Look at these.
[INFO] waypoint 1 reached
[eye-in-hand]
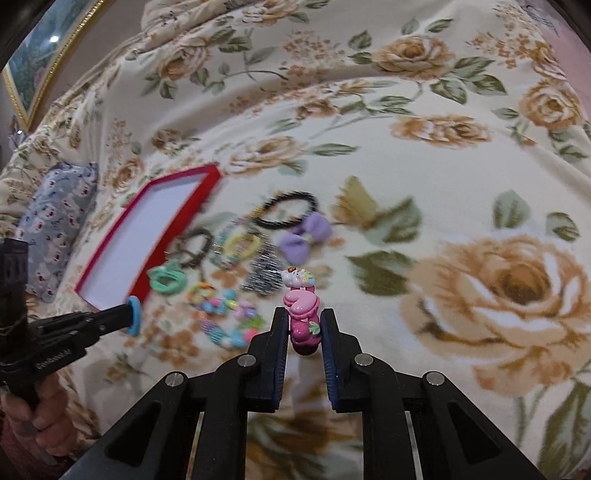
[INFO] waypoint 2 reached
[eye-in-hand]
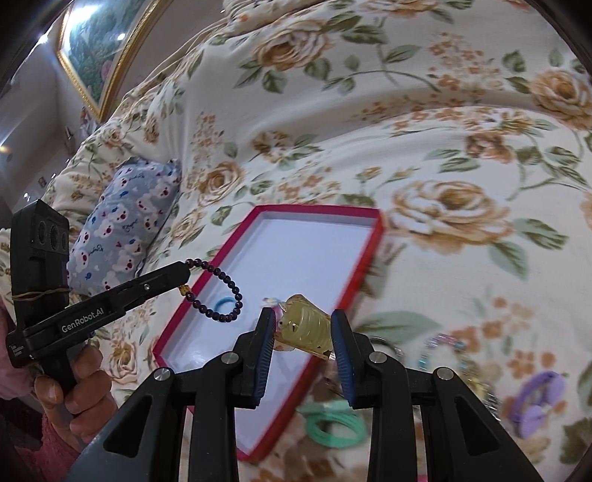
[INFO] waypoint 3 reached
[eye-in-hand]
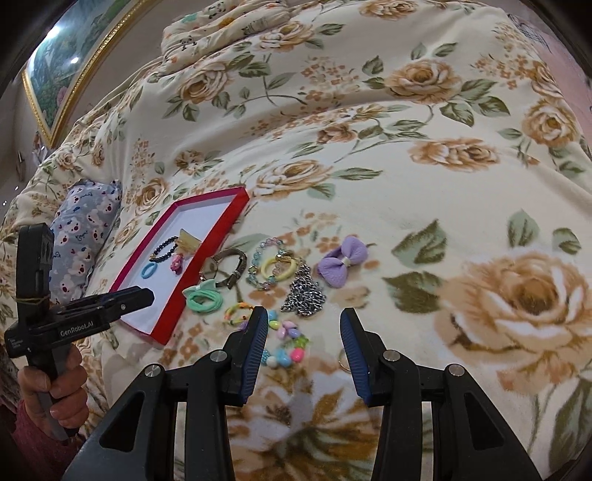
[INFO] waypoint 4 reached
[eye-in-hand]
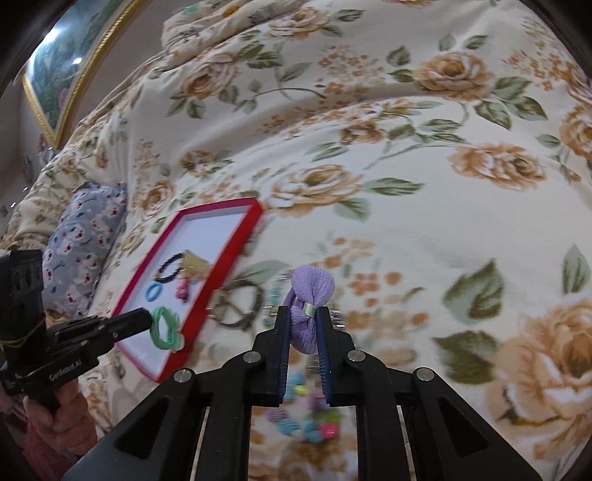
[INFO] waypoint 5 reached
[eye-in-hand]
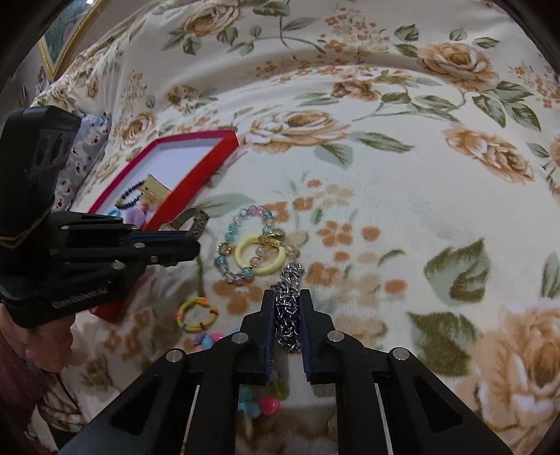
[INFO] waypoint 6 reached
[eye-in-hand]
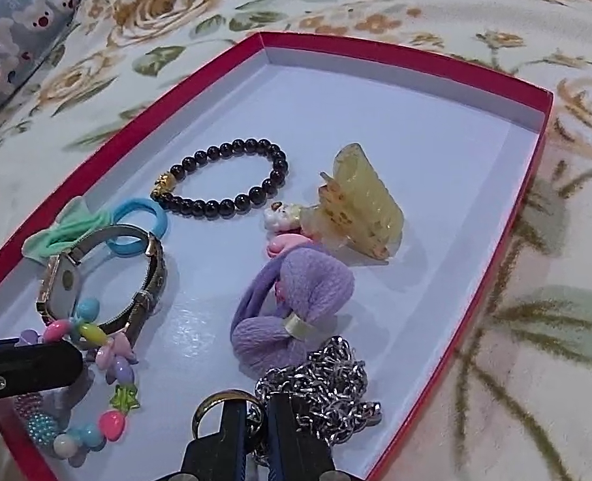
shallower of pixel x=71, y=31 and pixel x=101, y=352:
pixel x=101, y=352
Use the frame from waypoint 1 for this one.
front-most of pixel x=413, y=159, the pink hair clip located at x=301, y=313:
the pink hair clip located at x=301, y=313
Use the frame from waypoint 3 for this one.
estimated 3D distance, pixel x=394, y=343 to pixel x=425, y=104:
20.2 inches
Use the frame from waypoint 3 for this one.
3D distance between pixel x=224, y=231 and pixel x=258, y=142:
12.4 inches
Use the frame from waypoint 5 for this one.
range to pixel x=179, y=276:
6.7 inches
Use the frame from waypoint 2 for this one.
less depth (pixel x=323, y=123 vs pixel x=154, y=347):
pixel x=154, y=347
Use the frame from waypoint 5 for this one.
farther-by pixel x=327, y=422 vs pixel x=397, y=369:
1.0 inches
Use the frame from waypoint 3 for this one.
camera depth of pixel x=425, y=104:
14.9 inches
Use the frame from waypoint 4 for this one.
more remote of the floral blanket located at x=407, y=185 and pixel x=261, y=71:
pixel x=261, y=71
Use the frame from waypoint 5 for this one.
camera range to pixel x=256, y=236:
6.9 inches
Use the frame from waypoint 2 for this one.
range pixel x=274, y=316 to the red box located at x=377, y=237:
6.4 inches
